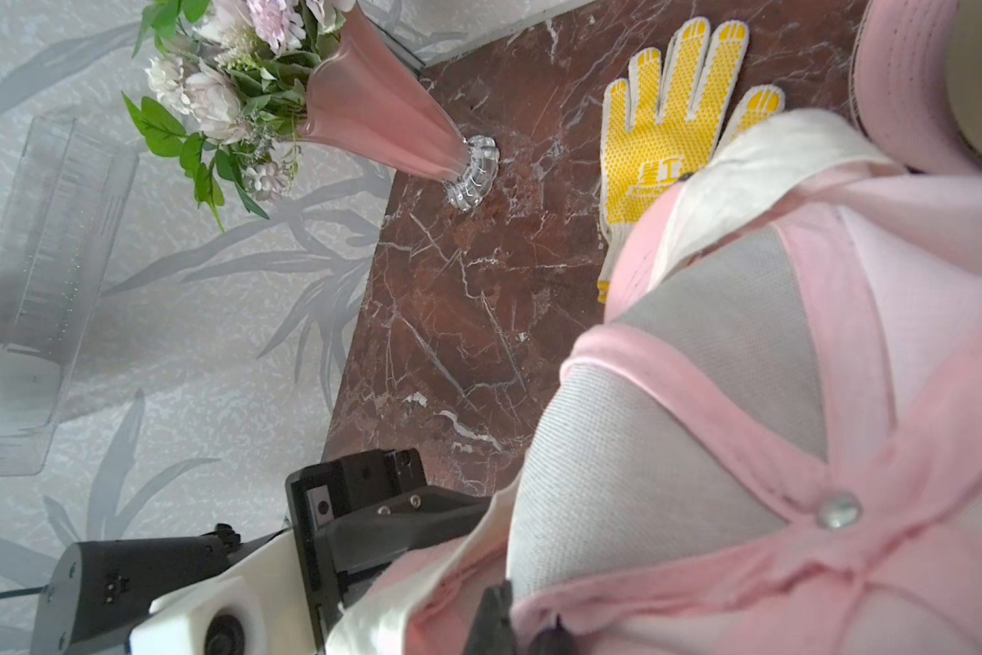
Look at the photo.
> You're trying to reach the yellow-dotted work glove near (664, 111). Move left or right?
Right, judging by the image.
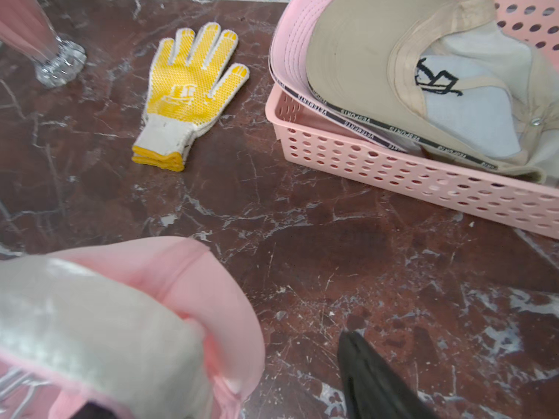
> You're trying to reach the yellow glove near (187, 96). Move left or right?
Left, judging by the image.
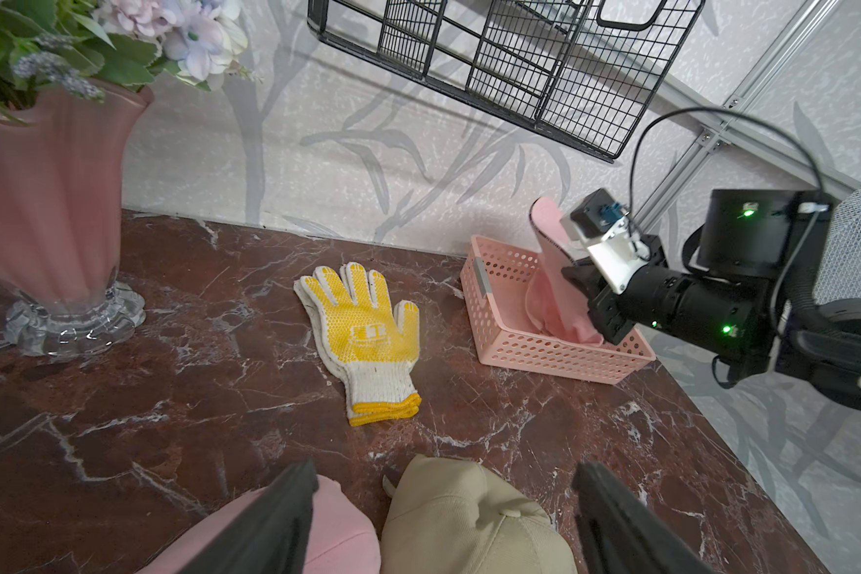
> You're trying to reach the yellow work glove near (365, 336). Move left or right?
Left, judging by the image.
